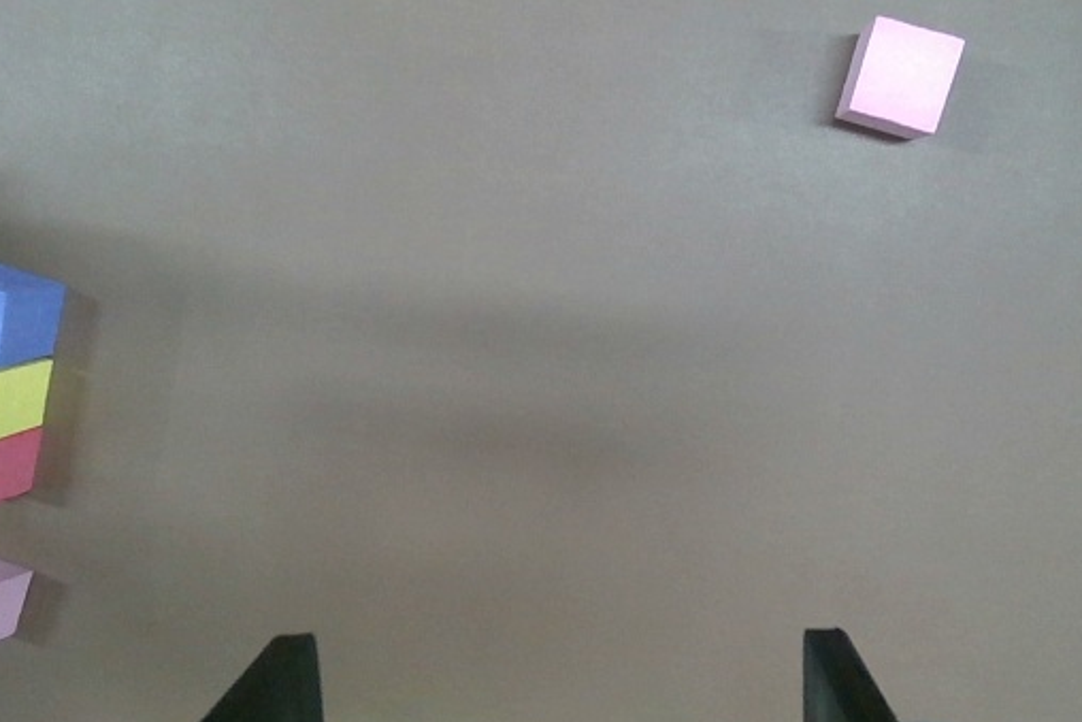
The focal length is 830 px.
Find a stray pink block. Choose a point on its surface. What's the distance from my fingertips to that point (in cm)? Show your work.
Where the fingertips would meet: pixel (564, 642), depth ≈ 16.4 cm
Stray pink block: pixel (904, 62), depth ≈ 53.7 cm
Ahead = object depth − fingertip depth = 53.7 − 16.4 = 37.3 cm
Right of the fingertips ≈ 19.8 cm
Down from the fingertips ≈ -24.3 cm
Straight-line distance = √(ahead² + right² + down²) = √(37.3² + 19.8² + (-24.3)²) = 48.7 cm
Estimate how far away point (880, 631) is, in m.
0.66
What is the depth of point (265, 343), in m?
0.67
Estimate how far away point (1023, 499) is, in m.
0.63
